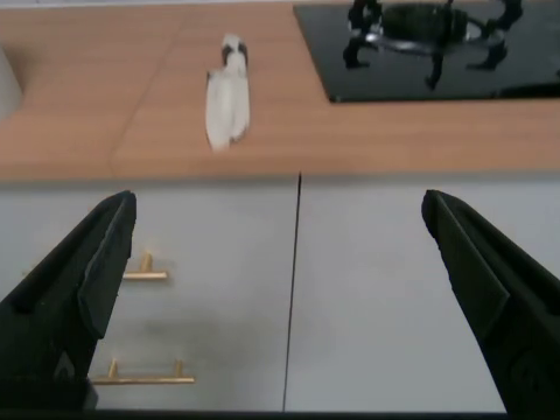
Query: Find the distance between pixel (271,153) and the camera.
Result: The depth is 323 mm.
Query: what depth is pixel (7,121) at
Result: It's about 341 mm away.
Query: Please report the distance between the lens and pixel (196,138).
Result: It's 330 mm away.
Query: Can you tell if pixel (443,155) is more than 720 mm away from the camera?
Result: Nope
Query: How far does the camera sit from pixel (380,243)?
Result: Estimated at 451 mm.
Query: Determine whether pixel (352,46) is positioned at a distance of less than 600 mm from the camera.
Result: Yep
